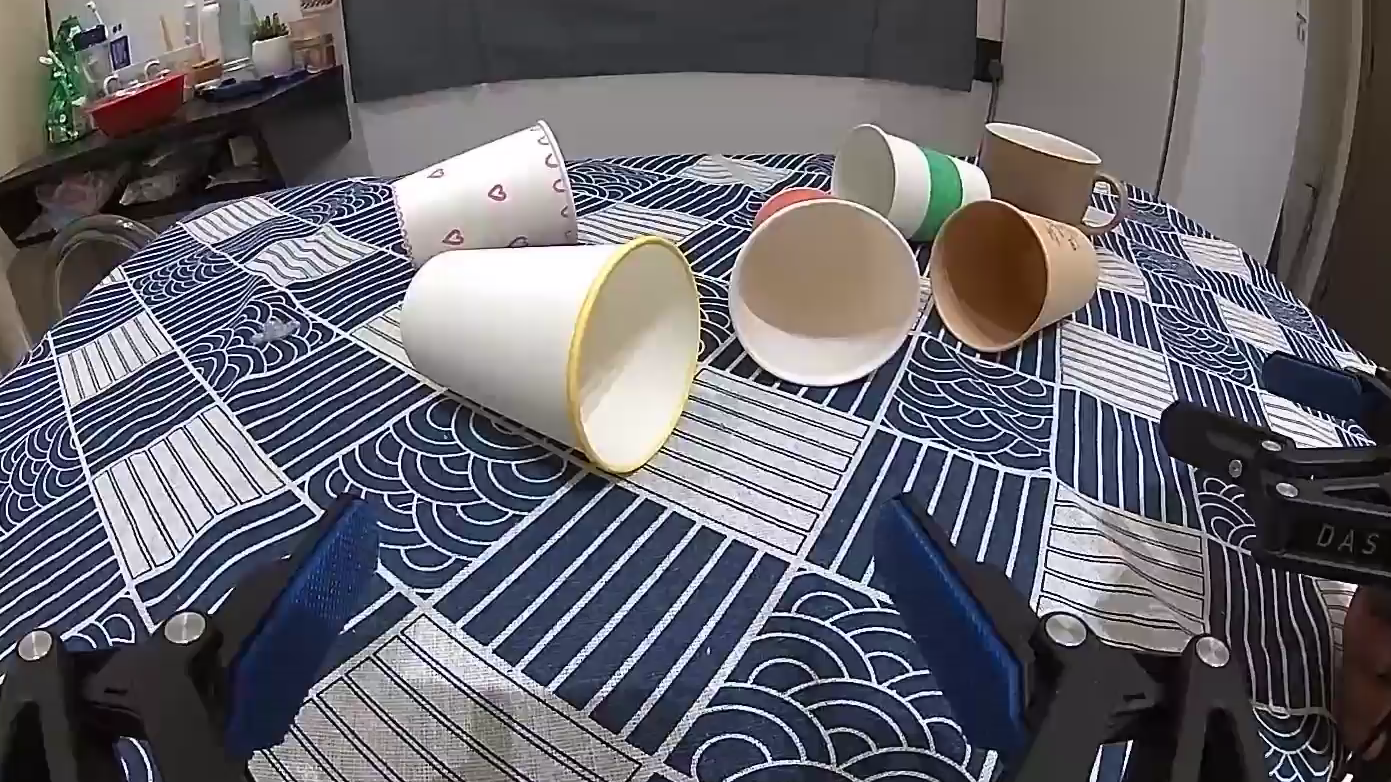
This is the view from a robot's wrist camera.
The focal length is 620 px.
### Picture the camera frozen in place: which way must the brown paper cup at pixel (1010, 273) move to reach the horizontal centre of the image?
left

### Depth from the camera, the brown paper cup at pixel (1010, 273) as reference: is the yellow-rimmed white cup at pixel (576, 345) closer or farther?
closer

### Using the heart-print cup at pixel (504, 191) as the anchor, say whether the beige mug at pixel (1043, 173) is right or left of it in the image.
right

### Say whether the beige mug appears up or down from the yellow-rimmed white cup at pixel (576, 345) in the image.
up

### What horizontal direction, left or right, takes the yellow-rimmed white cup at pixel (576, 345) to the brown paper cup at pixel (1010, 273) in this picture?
right

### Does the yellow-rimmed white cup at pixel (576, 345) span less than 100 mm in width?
yes

